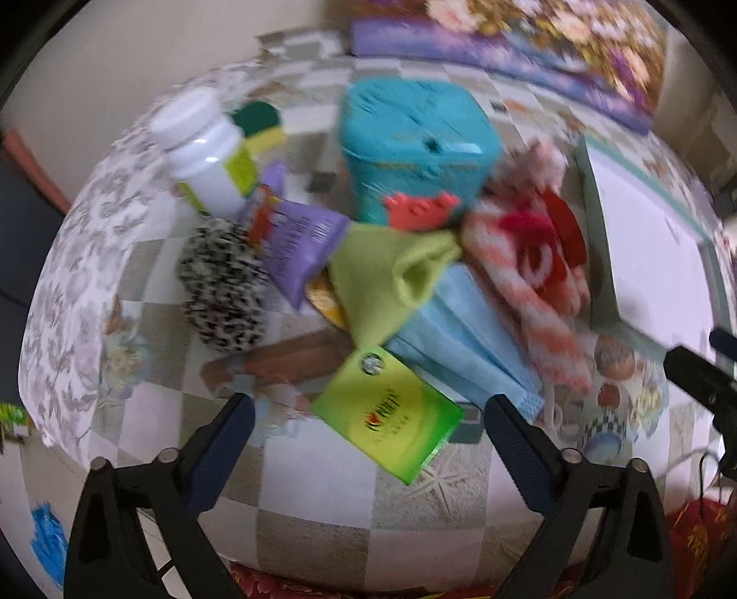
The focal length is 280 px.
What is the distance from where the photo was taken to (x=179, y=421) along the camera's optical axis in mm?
155

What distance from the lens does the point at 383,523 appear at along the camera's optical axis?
0.134 metres

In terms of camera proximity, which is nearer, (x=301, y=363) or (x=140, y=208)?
(x=301, y=363)

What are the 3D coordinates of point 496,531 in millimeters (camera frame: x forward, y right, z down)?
(127, 83, 138)

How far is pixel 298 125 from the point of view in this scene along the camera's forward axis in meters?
0.240

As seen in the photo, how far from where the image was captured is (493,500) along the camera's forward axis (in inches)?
5.33

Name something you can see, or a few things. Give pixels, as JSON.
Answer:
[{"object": "blue face mask", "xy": [460, 342]}, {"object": "green packet", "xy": [386, 425]}]

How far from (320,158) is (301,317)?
0.148m

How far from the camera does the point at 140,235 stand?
8.18 inches

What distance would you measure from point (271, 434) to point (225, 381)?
45 mm

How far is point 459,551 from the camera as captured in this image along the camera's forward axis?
4.90 inches

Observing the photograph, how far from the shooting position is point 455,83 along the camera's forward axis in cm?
26.8

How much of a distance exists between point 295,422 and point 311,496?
47 mm

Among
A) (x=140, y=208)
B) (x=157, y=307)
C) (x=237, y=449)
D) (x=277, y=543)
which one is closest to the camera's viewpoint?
(x=237, y=449)

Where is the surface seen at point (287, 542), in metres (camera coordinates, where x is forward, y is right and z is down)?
(0.129, -0.050, 0.140)

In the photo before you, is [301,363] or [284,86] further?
[284,86]

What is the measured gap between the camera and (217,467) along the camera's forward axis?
0.236 feet

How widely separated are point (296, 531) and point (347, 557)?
3.5 cm
